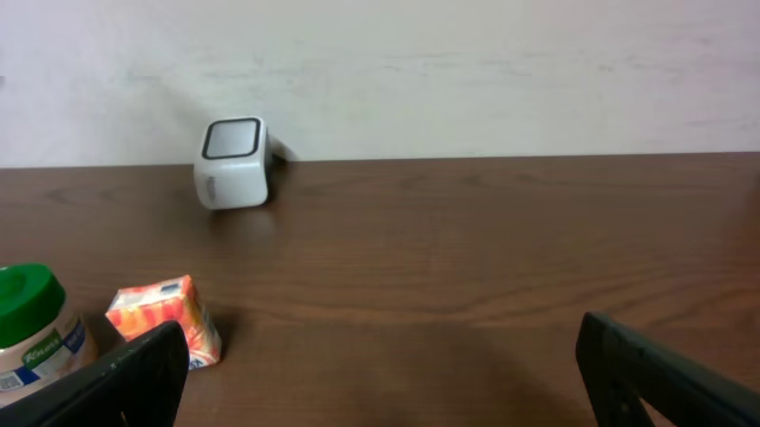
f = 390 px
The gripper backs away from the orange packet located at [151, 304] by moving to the right.
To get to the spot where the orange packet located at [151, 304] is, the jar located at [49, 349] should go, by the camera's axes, 0.07 metres to the right, 0.03 metres up and 0.01 metres back.
